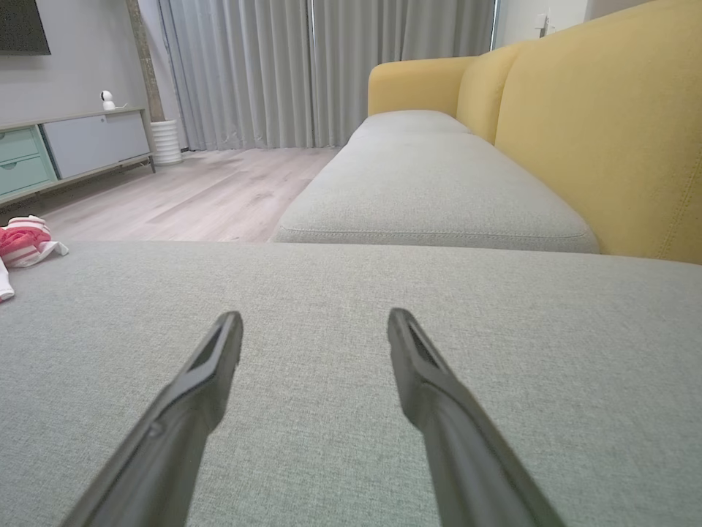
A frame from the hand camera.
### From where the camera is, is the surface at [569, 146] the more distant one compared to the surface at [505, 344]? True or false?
True.

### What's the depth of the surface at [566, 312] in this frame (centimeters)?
Around 30.6 cm.

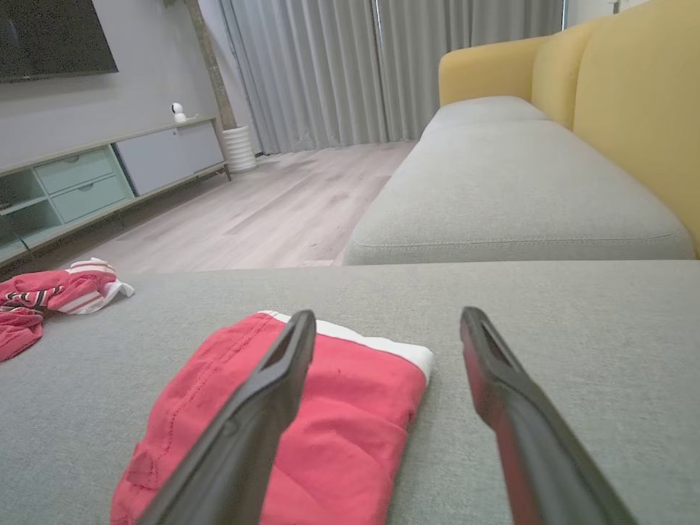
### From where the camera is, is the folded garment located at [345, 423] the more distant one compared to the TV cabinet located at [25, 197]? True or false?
False.

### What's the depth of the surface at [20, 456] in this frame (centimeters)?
Around 26.6 cm.

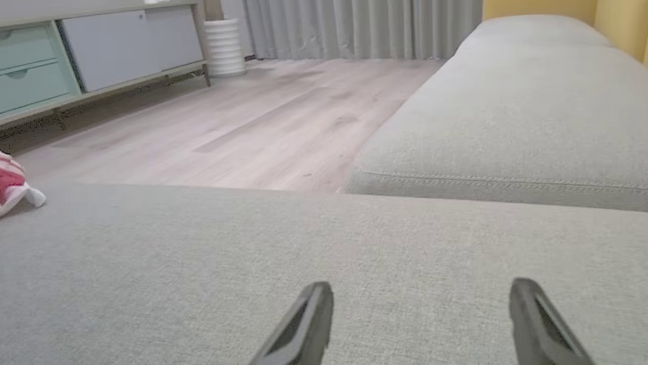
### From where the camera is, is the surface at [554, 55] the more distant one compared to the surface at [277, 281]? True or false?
True.

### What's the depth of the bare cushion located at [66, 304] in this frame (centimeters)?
Around 28.9 cm.

